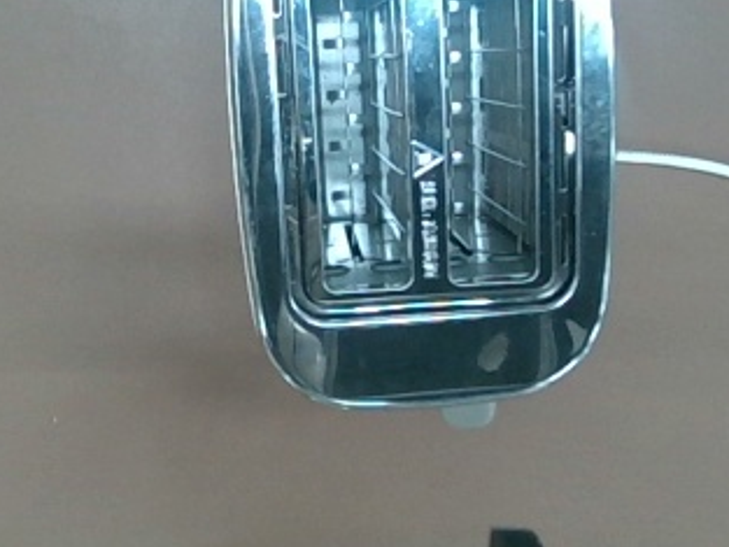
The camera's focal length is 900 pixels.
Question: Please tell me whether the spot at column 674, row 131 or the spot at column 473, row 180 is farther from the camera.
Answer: The spot at column 674, row 131

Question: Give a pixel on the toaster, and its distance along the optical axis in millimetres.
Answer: column 422, row 103, 361 mm

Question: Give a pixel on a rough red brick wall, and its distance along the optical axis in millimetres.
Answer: No rough red brick wall in this image

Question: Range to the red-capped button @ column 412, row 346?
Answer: No red-capped button in this image

